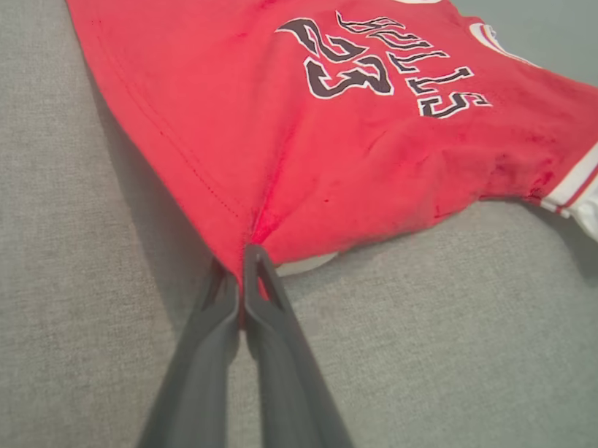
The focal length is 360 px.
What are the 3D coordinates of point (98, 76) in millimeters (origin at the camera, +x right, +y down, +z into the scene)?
(-117, -87, 195)

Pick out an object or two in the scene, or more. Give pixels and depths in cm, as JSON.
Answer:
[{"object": "red cloth", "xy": [335, 140], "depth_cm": 21.5}]

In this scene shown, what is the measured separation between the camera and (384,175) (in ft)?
0.694

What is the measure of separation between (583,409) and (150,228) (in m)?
0.254

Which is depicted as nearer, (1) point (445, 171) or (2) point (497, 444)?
(2) point (497, 444)

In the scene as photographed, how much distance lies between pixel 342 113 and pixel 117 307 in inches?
6.75

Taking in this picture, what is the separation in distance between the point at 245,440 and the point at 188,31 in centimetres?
25.4

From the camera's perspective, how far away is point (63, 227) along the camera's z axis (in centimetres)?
14.6

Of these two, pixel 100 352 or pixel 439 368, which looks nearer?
pixel 100 352

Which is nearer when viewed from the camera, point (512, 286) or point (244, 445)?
point (244, 445)

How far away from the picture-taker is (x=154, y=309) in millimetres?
144

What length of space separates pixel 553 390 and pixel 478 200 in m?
0.118

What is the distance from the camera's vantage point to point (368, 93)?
0.255m

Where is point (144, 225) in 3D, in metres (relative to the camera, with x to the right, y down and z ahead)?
(-0.072, 0.001, 0.161)

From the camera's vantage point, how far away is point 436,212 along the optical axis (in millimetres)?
228

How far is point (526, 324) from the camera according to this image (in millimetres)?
218

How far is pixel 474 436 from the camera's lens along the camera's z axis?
177 mm

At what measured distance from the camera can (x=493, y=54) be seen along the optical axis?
0.350 metres
